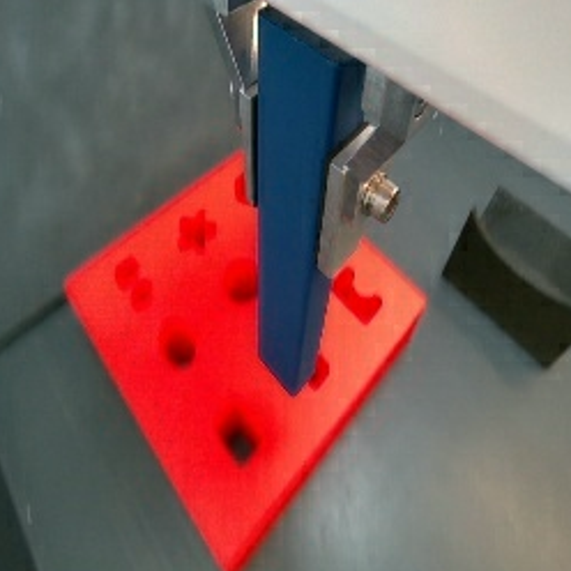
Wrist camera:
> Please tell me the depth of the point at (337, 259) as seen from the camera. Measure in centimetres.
The camera sees the point at (337, 259) at a depth of 13.8 centimetres.
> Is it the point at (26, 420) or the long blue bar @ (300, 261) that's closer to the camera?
Between the point at (26, 420) and the long blue bar @ (300, 261), the one closer to the camera is the long blue bar @ (300, 261).
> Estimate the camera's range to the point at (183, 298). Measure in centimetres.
The point at (183, 298) lies at roughly 31.1 centimetres from the camera.
